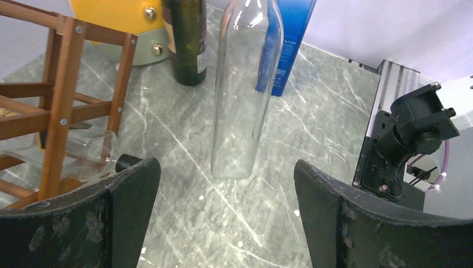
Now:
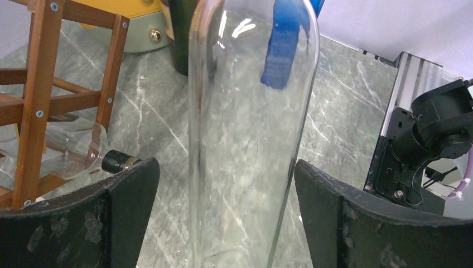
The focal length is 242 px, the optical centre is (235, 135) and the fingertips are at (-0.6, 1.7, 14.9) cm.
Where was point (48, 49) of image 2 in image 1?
[72, 66]
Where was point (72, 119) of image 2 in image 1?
[87, 127]
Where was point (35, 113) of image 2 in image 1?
[60, 121]
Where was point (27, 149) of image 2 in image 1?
[52, 153]
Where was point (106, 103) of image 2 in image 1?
[117, 111]
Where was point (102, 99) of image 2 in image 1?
[113, 108]
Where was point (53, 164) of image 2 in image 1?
[68, 169]
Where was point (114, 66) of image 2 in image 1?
[124, 78]
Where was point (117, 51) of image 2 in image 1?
[127, 65]
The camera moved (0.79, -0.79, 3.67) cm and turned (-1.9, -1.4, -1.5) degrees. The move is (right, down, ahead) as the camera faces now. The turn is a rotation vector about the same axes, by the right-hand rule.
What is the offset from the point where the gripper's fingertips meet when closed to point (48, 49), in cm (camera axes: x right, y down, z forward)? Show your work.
In image 1: (72, 66)
Lens distortion: small
Corrected for the turn = (72, 66) rotated by (1.9, 1.4, 1.5) degrees = (81, 54)
Disparity in x = 81 - 48 = 33 px
Pixels from centre = 81 - 235 = -154 px
Depth = (focal length · move right - pixels from centre · move ahead) / disparity = (242 · 0.79 - (-154) · 3.67) / 33 = (191.18 - (-565.18)) / 33 = 756.36 / 33 = 22.9 cm
Right of the camera ≈ -18.1 cm
Down from the camera ≈ -8.2 cm
Offset = (right, down, depth) - fingertips = (-18.1, -8.2, 22.9) - (-0.6, 1.7, 14.9) = (-17.5, -9.9, 8.0) cm
Between the fingers? no
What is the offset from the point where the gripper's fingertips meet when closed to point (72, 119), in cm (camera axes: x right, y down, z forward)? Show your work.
In image 1: (87, 127)
Lens distortion: small
Corrected for the turn = (87, 127) rotated by (1.9, 1.4, 1.5) degrees = (95, 115)
Disparity in x = 95 - 72 = 23 px
Pixels from centre = 95 - 235 = -140 px
Depth = (focal length · move right - pixels from centre · move ahead) / disparity = (242 · 0.79 - (-140) · 3.67) / 23 = (191.18 - (-513.8)) / 23 = 704.98 / 23 = 30.7 cm
Right of the camera ≈ -21.0 cm
Down from the camera ≈ -2.0 cm
Offset = (right, down, depth) - fingertips = (-21.0, -2.0, 30.7) - (-0.6, 1.7, 14.9) = (-20.4, -3.7, 15.8) cm
Between the fingers? no
